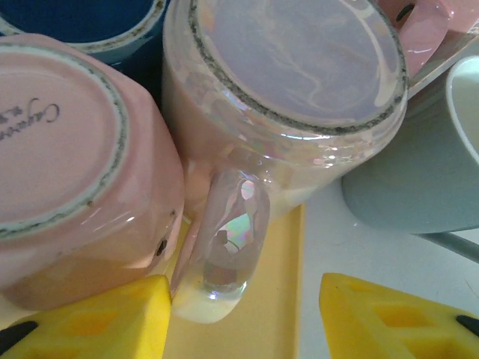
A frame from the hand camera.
In this shot, which object is closer to the gripper's fingertips, the yellow tray at 277,300 or the pink mug at 68,149?
Answer:
The pink mug
Compared to the blue mug at 98,31, is the yellow tray at 277,300 more to the left or to the right in this photo?
Answer:
Right
Which way does the pink mug at 68,149 need to move relative to the camera to reach the blue mug at 98,31, farther or closer?
Answer:
Farther
On screen, is the blue mug at 98,31 positioned down or up compared with the pink mug at 68,149?
Answer:
Up
